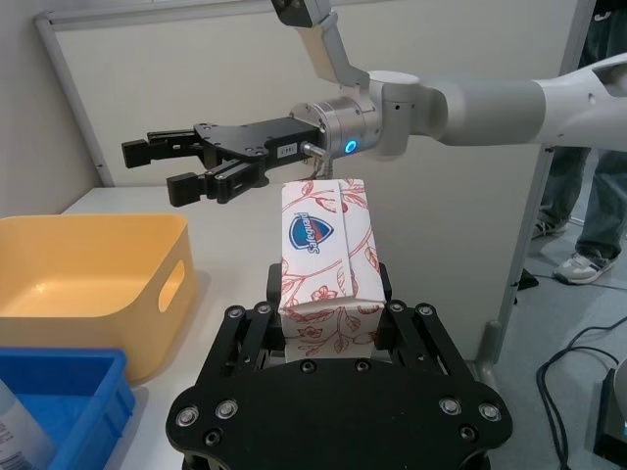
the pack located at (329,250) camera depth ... 15.7 cm.
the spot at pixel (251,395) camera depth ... 11.2 cm.
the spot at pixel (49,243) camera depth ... 52.1 cm.
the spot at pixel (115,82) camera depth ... 77.5 cm.
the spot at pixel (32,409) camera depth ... 42.1 cm.
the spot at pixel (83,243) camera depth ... 51.6 cm.
